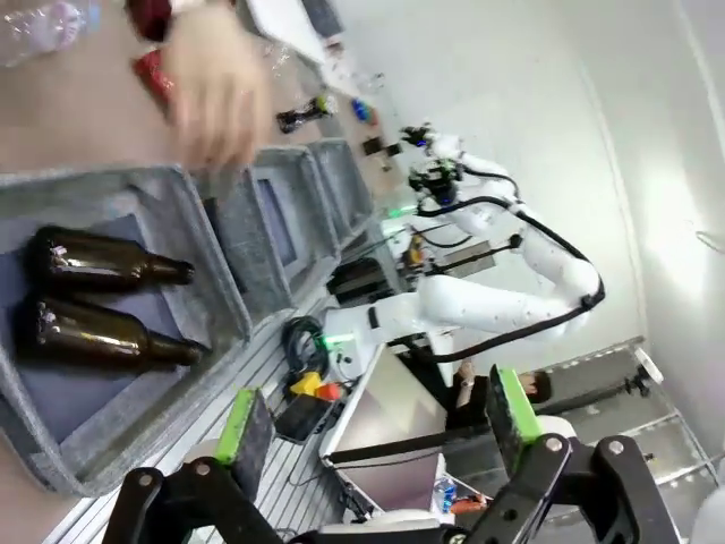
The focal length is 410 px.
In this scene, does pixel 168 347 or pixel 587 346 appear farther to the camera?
pixel 587 346

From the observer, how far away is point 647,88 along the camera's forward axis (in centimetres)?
203.6

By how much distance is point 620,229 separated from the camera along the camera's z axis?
306.7 centimetres

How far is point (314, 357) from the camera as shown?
984 millimetres

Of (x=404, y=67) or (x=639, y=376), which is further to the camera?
(x=404, y=67)

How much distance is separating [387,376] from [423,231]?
1.36 meters

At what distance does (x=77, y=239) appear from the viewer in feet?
0.93

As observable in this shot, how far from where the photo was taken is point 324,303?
3.781 feet

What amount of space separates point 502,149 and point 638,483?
3.38 m

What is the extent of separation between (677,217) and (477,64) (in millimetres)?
1913

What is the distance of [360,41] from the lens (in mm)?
2988

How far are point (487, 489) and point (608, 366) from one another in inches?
67.96

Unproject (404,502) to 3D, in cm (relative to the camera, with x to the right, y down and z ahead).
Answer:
(10.6, 55.9, 91.7)

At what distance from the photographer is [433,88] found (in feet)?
9.96

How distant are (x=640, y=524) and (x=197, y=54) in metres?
0.36

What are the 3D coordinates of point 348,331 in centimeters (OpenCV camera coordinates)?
(-3.7, 13.7, 105.1)

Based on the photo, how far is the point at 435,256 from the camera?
2883 millimetres

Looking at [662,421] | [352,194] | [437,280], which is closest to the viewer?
[437,280]

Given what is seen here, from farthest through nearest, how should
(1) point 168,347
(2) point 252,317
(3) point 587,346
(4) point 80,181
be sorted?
(3) point 587,346 > (2) point 252,317 > (1) point 168,347 > (4) point 80,181

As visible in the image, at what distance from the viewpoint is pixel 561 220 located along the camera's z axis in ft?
10.46

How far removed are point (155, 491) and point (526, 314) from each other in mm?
923

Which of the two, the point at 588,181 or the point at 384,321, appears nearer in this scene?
the point at 384,321

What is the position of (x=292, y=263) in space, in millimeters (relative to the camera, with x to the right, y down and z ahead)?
(-126, -26, 735)
